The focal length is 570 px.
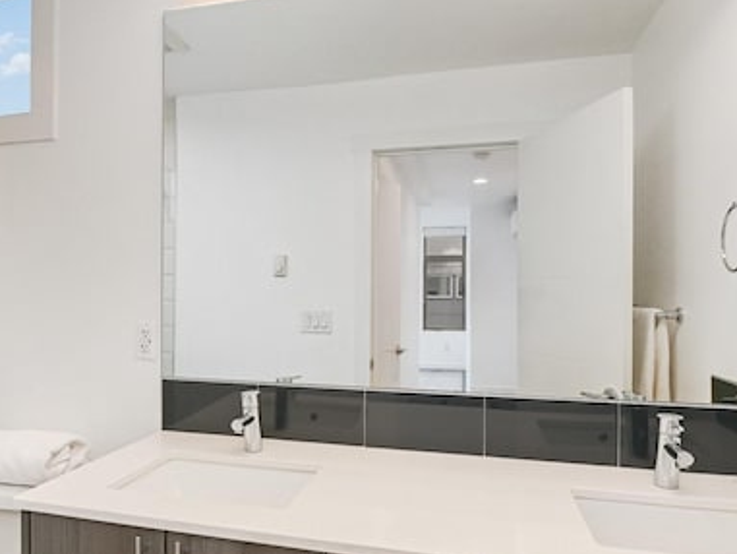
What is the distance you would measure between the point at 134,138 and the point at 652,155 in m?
1.44

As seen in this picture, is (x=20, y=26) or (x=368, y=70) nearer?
(x=368, y=70)

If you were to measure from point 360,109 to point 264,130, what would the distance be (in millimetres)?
299

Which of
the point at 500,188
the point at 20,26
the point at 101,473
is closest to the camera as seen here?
the point at 101,473

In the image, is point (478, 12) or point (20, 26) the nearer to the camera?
point (478, 12)

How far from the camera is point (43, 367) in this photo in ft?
5.78

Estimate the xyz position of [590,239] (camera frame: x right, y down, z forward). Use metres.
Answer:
(0.56, -0.10, 1.53)

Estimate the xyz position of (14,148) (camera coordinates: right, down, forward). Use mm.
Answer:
(-1184, -430, 1788)

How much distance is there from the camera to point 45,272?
176 cm

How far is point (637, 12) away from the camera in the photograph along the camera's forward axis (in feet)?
4.88

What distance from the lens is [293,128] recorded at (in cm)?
169

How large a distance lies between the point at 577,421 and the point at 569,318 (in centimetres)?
26

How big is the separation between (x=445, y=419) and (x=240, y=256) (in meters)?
0.76

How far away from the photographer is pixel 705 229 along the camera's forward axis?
1.46 m

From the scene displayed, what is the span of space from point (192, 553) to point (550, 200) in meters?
1.18

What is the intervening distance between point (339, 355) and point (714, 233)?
0.98m

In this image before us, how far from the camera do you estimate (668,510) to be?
1265mm

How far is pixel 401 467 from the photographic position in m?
1.42

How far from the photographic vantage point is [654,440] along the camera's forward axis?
4.74 ft

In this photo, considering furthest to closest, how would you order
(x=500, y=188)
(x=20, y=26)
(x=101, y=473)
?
(x=20, y=26) → (x=500, y=188) → (x=101, y=473)

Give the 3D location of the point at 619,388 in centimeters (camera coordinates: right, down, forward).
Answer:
(61, 28, 149)

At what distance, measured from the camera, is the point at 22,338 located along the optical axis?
1.78 metres

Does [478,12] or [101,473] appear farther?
[478,12]
